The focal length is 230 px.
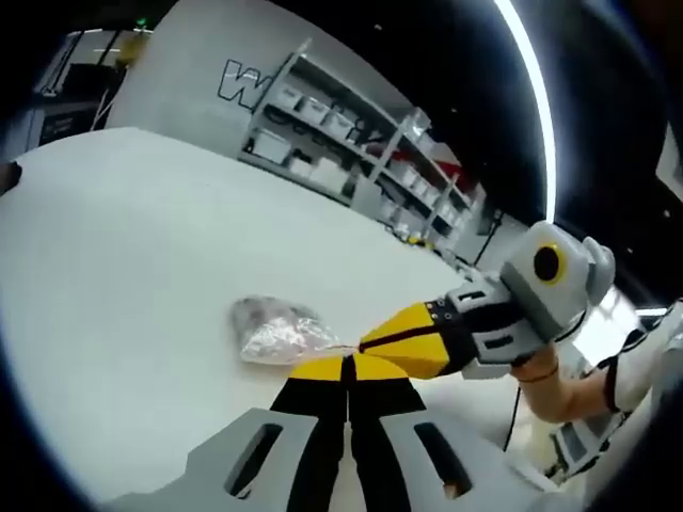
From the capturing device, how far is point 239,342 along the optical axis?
0.141 metres

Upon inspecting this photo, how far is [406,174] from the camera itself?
2.739 metres

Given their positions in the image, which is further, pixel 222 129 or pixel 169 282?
pixel 222 129

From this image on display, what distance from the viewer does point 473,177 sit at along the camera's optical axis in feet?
12.028

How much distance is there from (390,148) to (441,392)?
255.7cm

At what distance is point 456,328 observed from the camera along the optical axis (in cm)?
13.0

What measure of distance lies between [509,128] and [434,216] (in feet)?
6.272

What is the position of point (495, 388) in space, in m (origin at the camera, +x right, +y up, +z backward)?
(0.239, -0.211, -0.259)

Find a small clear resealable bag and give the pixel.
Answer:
(275, 330)

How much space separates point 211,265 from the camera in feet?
0.661

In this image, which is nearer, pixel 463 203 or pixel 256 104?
pixel 256 104

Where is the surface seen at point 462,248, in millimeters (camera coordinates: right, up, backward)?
(2365, 198, -4204)

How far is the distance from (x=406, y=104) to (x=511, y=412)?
343.6cm

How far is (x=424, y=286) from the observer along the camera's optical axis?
0.596m

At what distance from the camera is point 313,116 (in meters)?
1.893

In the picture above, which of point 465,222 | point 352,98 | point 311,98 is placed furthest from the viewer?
point 465,222

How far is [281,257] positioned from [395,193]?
3.056 meters

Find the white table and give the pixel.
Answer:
(128, 245)

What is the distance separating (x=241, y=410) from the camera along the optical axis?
0.098 metres
